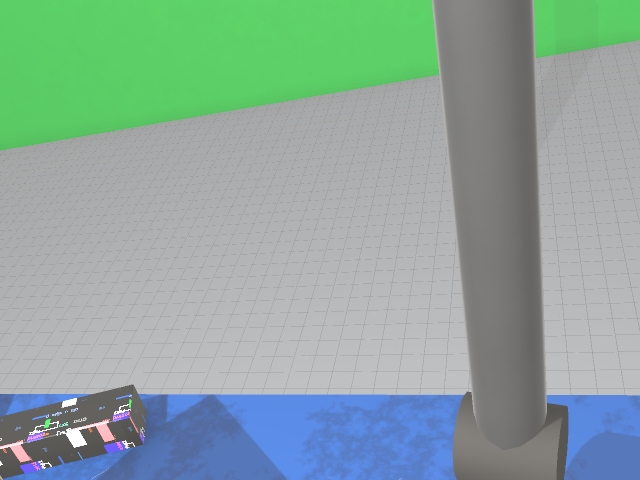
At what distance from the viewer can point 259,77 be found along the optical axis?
3.148 meters

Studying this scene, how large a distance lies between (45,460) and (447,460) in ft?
1.247

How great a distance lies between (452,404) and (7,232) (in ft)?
8.068

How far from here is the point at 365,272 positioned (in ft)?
7.066

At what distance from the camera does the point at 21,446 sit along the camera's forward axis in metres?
0.708

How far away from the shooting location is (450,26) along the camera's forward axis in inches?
13.37

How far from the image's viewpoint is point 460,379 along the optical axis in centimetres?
175.8

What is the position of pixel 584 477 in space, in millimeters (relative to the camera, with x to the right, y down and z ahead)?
(210, 189, 601)

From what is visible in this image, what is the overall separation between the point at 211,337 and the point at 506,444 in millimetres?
1655

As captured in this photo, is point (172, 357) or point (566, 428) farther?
point (172, 357)

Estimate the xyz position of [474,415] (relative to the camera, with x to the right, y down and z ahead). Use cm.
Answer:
(9.9, 11.3, 48.5)

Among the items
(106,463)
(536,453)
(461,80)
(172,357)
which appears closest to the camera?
(461,80)

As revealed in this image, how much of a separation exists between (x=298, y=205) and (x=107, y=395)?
71.17 inches

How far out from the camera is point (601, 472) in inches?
23.69

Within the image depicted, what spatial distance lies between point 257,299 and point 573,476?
159.9 centimetres

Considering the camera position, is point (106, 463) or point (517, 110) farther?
point (106, 463)

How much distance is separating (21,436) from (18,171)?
2.717 meters

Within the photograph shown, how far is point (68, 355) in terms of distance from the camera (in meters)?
2.131

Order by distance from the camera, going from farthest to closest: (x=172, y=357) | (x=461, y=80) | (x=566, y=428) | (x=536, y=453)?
(x=172, y=357), (x=566, y=428), (x=536, y=453), (x=461, y=80)

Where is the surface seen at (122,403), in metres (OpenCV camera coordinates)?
(-0.188, 0.156, 0.721)

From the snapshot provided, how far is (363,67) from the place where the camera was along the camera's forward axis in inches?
122.01

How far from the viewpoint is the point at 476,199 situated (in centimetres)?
38.1
